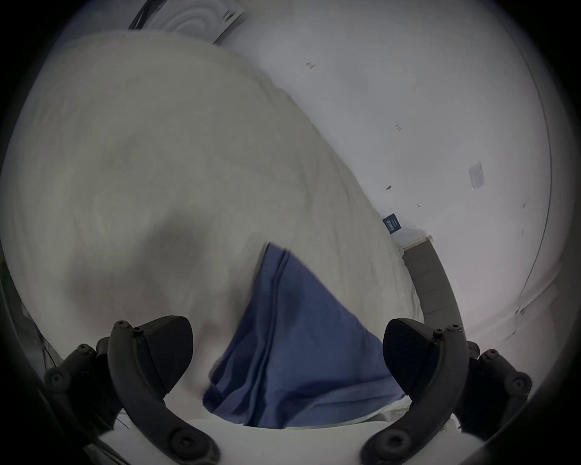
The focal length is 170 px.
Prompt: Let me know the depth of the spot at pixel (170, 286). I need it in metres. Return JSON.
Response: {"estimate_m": 0.098}

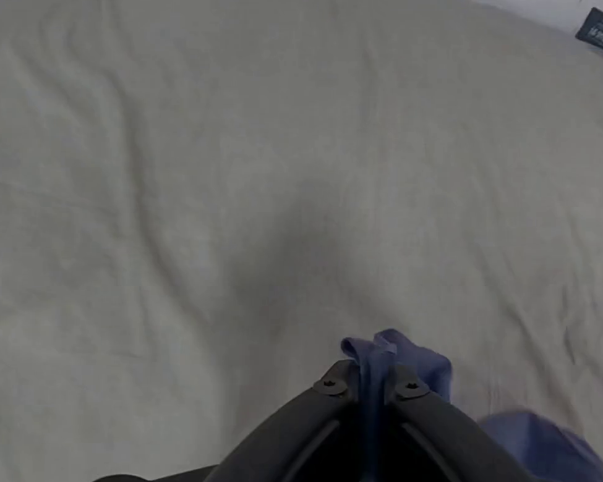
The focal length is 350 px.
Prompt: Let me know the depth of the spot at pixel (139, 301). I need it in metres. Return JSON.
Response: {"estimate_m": 0.229}

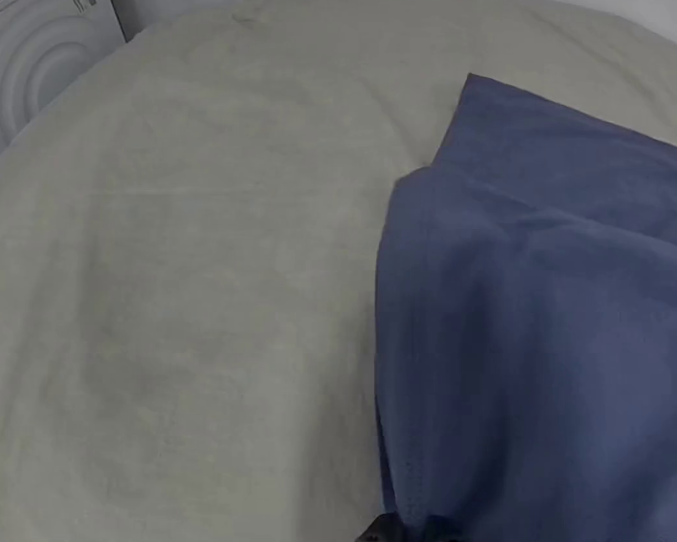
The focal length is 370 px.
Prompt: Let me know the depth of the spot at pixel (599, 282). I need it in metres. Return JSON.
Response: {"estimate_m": 0.130}

